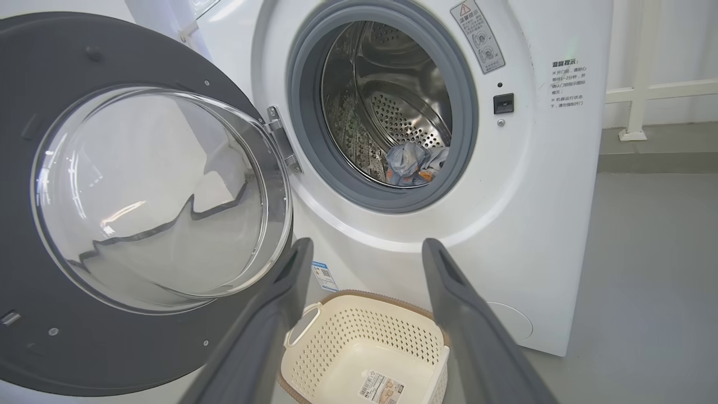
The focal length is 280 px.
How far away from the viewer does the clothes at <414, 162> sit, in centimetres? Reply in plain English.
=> The depth is 50.2 centimetres.
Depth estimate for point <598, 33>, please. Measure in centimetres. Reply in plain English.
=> The camera is 22.0 centimetres from point <598, 33>.
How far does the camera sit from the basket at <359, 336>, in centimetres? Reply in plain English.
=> Its depth is about 57.7 centimetres.
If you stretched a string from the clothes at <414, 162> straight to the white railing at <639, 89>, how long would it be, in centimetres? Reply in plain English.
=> I get 78.6 centimetres.
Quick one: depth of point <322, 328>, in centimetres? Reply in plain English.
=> Roughly 54.2 centimetres.
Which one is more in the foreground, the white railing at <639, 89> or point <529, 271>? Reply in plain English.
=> Point <529, 271> is in front.
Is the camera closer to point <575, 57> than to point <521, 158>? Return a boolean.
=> True
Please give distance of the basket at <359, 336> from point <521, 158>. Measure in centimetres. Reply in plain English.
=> About 46.6 centimetres, straight-line.
